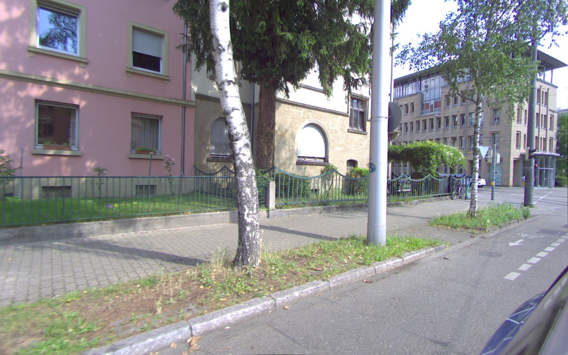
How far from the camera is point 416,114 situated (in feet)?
166

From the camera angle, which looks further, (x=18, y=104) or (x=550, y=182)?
(x=550, y=182)

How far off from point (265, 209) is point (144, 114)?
22.7 feet

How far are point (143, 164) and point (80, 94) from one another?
3.13m

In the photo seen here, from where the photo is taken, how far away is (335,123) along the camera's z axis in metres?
15.9

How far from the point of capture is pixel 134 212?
6.88m

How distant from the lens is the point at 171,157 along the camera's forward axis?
488 inches

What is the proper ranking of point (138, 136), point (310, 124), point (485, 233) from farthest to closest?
point (310, 124), point (138, 136), point (485, 233)

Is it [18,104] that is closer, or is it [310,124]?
[18,104]

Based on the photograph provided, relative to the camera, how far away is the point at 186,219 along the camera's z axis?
6748 mm

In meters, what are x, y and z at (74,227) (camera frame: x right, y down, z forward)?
(-3.84, 0.95, 5.47)

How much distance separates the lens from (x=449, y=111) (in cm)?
4569

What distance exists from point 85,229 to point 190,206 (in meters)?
2.75

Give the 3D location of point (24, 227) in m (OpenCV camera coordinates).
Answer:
(-4.49, 0.91, 5.17)

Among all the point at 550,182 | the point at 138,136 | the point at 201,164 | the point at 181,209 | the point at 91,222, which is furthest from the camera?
the point at 550,182

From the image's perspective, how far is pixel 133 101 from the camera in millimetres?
11480

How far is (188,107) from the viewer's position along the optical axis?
1281 cm

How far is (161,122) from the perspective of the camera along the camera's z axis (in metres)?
12.3

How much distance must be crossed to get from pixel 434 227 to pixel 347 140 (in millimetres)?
8871

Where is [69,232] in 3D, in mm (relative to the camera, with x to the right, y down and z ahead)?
(-3869, 1025, 5388)

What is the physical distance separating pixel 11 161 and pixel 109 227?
20.9 ft

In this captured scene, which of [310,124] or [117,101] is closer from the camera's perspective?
[117,101]

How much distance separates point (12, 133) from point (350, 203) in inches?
464
